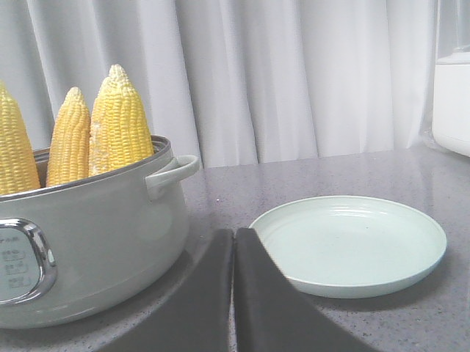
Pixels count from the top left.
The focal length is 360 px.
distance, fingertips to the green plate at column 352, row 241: 32 cm
